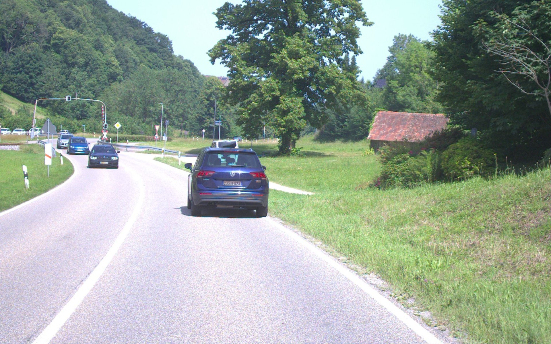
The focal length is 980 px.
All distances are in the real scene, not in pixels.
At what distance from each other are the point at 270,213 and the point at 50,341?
14.6 m

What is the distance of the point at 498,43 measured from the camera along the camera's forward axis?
27.1 m

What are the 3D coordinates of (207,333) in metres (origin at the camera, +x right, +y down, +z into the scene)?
(-0.56, 1.39, 8.30)

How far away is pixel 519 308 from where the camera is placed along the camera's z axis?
884 cm

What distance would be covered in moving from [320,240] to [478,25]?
13929 mm

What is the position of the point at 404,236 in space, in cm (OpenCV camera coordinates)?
(204, 106, 1534)

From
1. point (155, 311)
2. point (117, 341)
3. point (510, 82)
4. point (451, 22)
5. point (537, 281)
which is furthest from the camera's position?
point (451, 22)

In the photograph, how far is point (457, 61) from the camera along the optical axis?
3024 cm

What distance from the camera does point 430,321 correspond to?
9191 mm

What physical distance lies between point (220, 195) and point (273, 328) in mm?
13316

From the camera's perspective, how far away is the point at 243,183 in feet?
72.5

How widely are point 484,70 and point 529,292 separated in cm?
1936

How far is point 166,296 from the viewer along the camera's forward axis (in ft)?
34.5

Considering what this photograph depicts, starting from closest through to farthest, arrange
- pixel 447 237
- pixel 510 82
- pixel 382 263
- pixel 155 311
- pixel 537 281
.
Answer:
pixel 155 311 < pixel 537 281 < pixel 382 263 < pixel 447 237 < pixel 510 82

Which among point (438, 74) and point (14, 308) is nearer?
point (14, 308)

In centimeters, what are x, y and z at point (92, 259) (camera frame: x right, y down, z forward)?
(-256, 127, 1390)

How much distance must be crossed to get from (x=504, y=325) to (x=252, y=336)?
2180 mm

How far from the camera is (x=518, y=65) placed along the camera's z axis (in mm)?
27068

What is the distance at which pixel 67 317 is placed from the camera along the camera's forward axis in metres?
8.99

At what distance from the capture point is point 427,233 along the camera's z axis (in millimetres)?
14938

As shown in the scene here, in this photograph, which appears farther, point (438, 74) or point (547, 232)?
point (438, 74)

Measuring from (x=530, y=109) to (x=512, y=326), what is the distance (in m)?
21.3

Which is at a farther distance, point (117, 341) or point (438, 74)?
point (438, 74)
